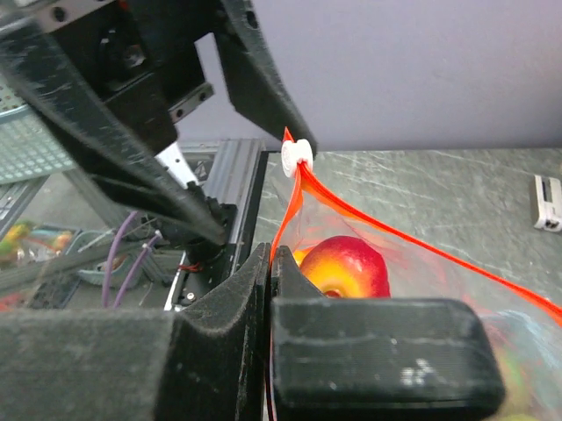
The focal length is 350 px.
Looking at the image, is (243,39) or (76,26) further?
(243,39)

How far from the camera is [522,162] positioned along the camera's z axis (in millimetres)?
643

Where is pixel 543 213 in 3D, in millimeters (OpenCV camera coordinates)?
(402, 9, 535)

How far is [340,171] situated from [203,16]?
0.519m

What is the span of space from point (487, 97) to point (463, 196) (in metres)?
0.193

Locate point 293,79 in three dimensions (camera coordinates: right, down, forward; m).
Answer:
(0.011, -0.239, 0.640)

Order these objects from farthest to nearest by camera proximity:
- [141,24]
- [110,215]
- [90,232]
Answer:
[90,232], [110,215], [141,24]

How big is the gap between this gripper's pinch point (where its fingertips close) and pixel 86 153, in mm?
107

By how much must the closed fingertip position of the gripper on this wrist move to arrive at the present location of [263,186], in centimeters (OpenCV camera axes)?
(-4.3, -5.9, 52.9)

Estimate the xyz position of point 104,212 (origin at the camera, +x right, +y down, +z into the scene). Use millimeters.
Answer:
(-574, 15, 1079)

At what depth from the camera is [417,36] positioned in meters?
0.559

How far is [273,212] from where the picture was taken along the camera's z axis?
2.074 feet

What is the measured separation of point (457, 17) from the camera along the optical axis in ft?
1.742

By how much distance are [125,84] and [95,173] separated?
49mm

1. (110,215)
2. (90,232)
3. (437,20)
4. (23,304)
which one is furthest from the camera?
(90,232)

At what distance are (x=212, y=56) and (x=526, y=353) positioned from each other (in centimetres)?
65.8

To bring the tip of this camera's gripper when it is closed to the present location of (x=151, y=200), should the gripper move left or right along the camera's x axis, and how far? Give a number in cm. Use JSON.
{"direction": "left", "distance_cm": 6.8}

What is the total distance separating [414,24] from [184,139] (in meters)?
0.519

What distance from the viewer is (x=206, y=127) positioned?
0.758 meters

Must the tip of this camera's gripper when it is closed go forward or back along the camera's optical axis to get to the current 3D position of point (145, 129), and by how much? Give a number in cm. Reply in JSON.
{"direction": "forward", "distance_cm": 4.6}

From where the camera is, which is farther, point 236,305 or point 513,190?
point 513,190

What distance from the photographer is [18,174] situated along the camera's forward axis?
74.3cm

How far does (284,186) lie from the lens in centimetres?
67.2

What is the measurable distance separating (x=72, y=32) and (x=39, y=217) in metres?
1.713

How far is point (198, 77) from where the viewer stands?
0.716ft

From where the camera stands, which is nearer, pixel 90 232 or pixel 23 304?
pixel 23 304

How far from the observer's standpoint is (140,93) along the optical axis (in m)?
0.184
